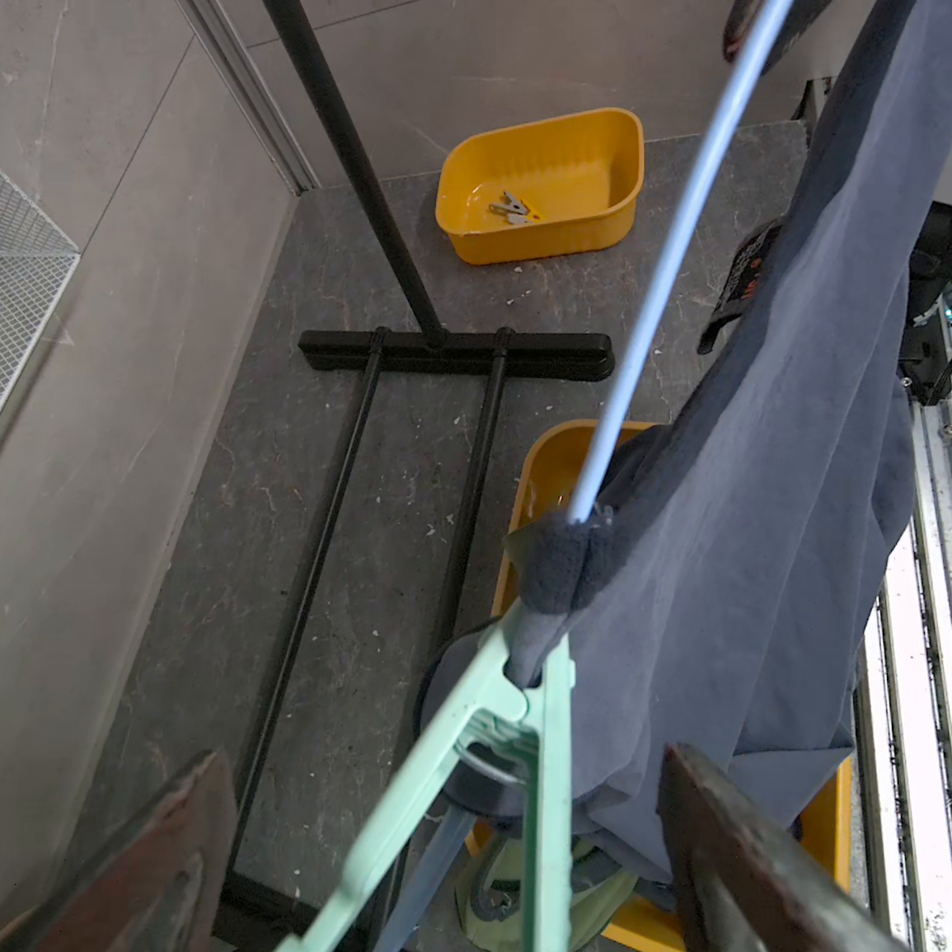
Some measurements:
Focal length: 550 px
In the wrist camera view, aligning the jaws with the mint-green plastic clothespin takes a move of 1.0cm right and 0.9cm up.
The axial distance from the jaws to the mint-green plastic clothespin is 0.6cm.
